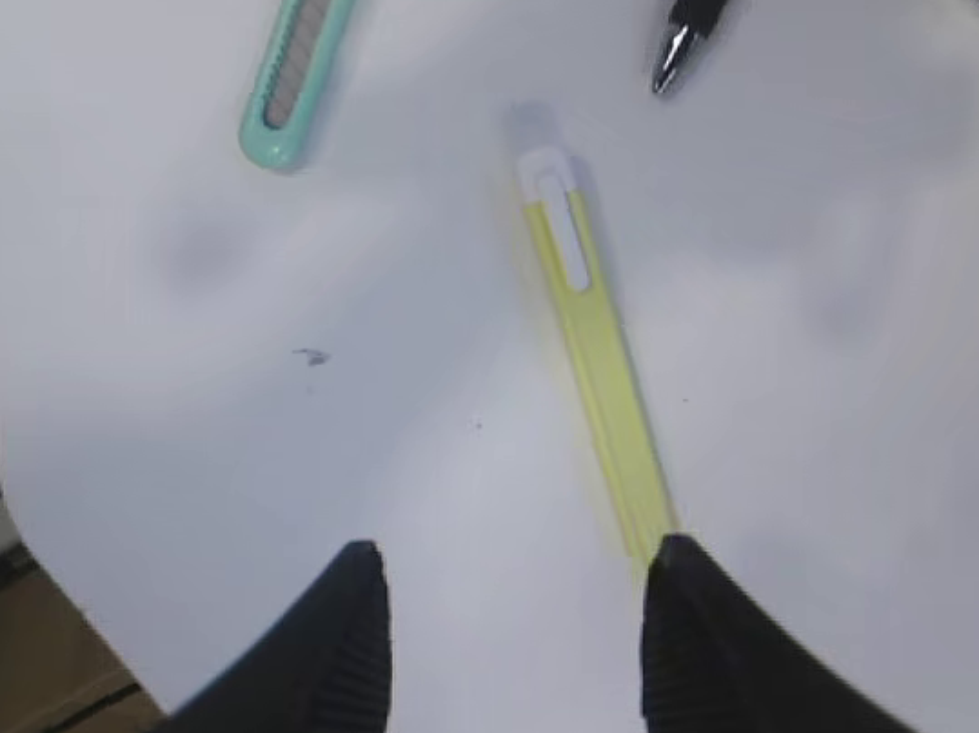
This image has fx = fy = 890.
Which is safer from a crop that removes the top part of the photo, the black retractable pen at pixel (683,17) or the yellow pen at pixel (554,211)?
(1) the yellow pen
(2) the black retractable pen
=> 1
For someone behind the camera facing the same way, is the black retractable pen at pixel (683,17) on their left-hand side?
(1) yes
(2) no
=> 2
